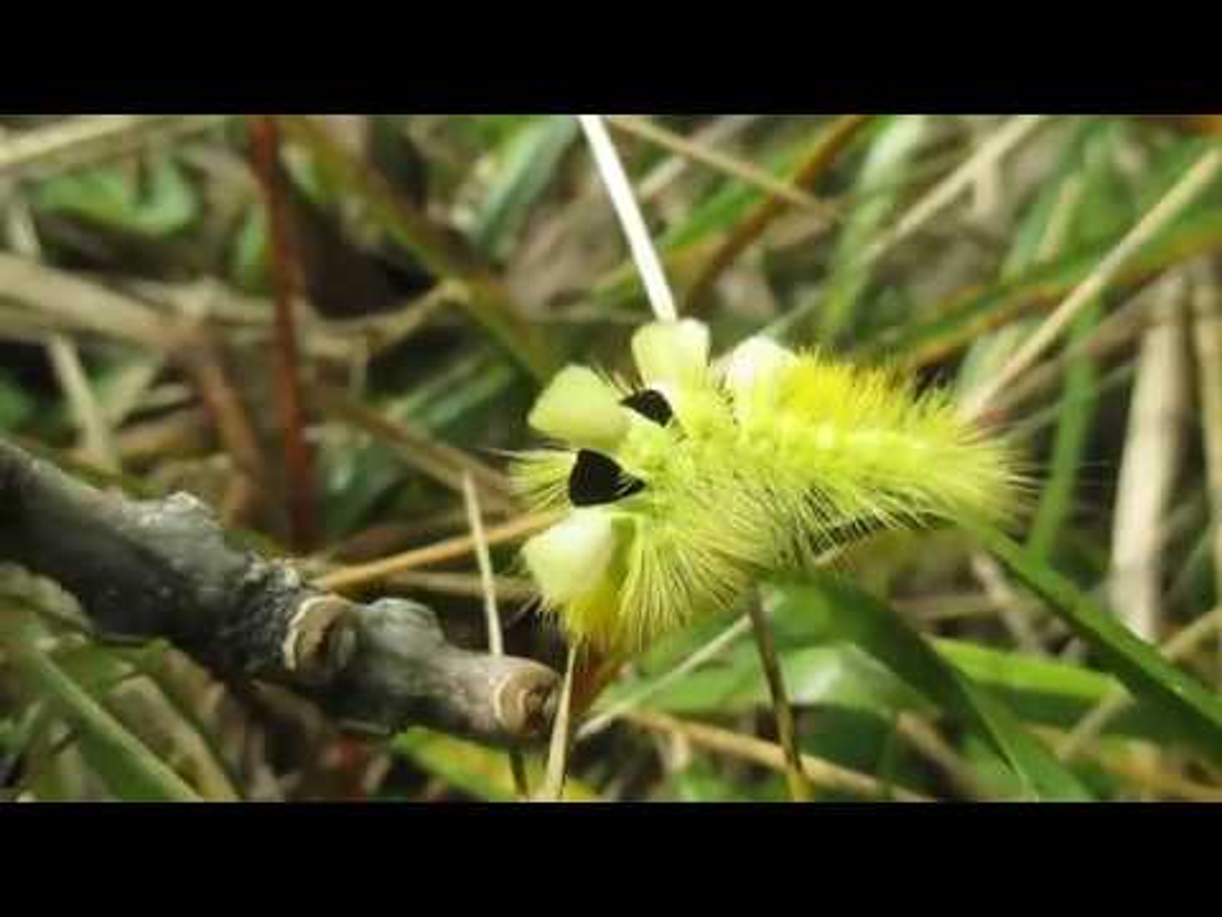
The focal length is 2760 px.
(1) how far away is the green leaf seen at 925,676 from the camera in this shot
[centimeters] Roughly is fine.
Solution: 20 cm
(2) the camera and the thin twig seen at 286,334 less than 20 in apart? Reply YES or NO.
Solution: YES
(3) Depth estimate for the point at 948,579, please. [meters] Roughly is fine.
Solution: 0.27 m
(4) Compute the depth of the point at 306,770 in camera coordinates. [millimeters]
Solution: 227 mm
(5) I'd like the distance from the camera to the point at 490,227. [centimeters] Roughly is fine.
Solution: 29 cm
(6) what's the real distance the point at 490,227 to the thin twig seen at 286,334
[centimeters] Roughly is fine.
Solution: 5 cm
